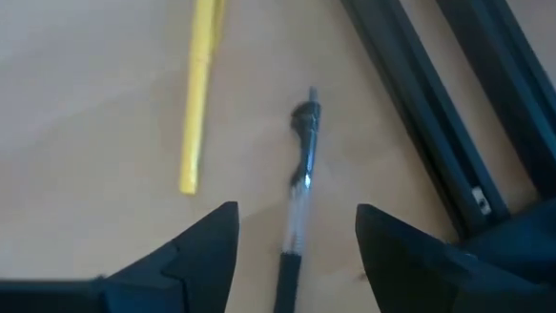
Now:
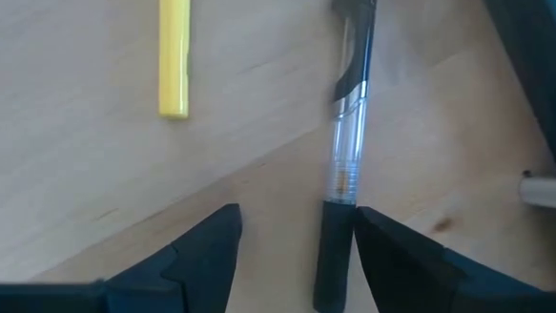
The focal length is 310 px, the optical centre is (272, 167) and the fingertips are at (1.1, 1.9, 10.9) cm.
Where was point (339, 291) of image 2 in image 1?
[290, 312]
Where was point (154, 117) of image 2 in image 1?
[175, 192]
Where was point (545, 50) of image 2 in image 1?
[437, 158]
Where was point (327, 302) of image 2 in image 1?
out of view
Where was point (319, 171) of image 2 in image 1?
[279, 232]
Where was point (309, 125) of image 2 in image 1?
[274, 200]
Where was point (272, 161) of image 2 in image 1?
[248, 223]
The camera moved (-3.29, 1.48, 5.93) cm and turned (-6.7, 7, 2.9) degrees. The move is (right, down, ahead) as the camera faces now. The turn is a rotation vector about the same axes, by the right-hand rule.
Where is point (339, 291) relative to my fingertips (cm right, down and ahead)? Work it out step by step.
Match in image 1: (290, 312)
Lens distortion: small
Corrected for the turn = (290, 312) rotated by (6.7, -7, -2.9) degrees = (258, 270)
Shift in x = 258 - 339 = -81 px
Pixels from centre = 258 - 272 = -14 px
Depth = (focal length × move right - pixels from centre × move ahead) / shift = (310 × (-3.29) - (-14) × 5.93) / (-81) = (-1019.9 - (-83.02)) / (-81) = -936.88 / (-81) = 11.6 cm
Right of the camera = (x - centre x) × depth / focal length = (339 - 272) × 11.6 / 310 = 2.5 cm
Down from the camera = (y - centre y) × depth / focal length = (291 - 167) × 11.6 / 310 = 4.6 cm
From the fingertips = (right, down, depth) - fingertips = (2.5, 4.6, 11.6) - (1.1, 1.9, 10.9) = (1.4, 2.7, 0.7) cm
If I closed now, would that point be between the fingertips? no
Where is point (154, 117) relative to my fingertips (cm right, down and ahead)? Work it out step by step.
Match in image 1: (175, 192)
Lens distortion: small
Corrected for the turn = (175, 192) rotated by (6.7, -7, -2.9) degrees = (133, 162)
Shift in y = 162 - 117 = 45 px
Pixels from centre = 162 - 167 = -5 px
Depth = (focal length × move down - pixels from centre × move ahead) / shift = (310 × 1.48 - (-5) × 5.93) / 45 = (458.8 - (-29.65)) / 45 = 488.45 / 45 = 10.9 cm
Right of the camera = (x - centre x) × depth / focal length = (154 - 272) × 10.9 / 310 = -4.1 cm
Down from the camera = (y - centre y) × depth / focal length = (117 - 167) × 10.9 / 310 = -1.8 cm
From the fingertips = (right, down, depth) - fingertips = (-4.1, -1.8, 10.9) - (1.1, 1.9, 10.9) = (-5.2, -3.7, 0.0) cm
If I closed now, would that point be between the fingertips? no
